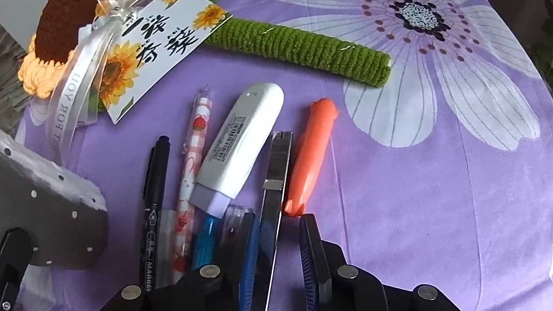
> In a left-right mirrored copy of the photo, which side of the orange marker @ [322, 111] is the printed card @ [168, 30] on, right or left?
Right.
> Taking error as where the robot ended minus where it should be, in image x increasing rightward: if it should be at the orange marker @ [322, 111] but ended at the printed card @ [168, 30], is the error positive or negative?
Negative.
